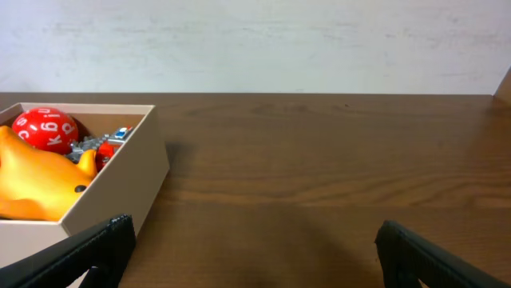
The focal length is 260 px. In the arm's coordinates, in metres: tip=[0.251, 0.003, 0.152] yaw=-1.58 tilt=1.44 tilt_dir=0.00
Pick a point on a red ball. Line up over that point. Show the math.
Red ball: at (45, 126)
Going straight down, the gripper lands: below the image
Gap right in the image ~ -0.251 m
Gap up in the image ~ 0.202 m
Image right, in the arm's axes = (cos(yaw), sin(yaw)) = (cos(-1.58), sin(-1.58)) = (-0.009, -1.000)
Image up, in the arm's axes = (-sin(yaw), cos(yaw)) = (1.000, -0.009)
Move = gap right * image right + gap up * image up = -0.251 * (-0.009, -1.000) + 0.202 * (1.000, -0.009) = (0.204, 0.249) m
Target = tip + move = (0.251, 0.003) + (0.204, 0.249) = (0.455, 0.252) m
Length of the move = sqrt(0.204**2 + 0.249**2) = 0.322 m
Lined up to begin with (within 0.02 m)? 0.322 >= 0.02, so no
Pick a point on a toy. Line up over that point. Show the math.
Toy: at (45, 182)
Going straight down, the gripper lands: below the image
Gap right in the image ~ -0.204 m
Gap up in the image ~ 0.123 m
Image right, in the arm's axes = (cos(yaw), sin(yaw)) = (cos(-1.58), sin(-1.58)) = (-0.009, -1.000)
Image up, in the arm's axes = (-sin(yaw), cos(yaw)) = (1.000, -0.009)
Move = gap right * image right + gap up * image up = -0.204 * (-0.009, -1.000) + 0.123 * (1.000, -0.009) = (0.125, 0.203) m
Target = tip + move = (0.251, 0.003) + (0.125, 0.203) = (0.376, 0.206) m
Length of the move = sqrt(0.125**2 + 0.203**2) = 0.238 m
Lined up to begin with (within 0.02 m)? 0.238 >= 0.02, so no
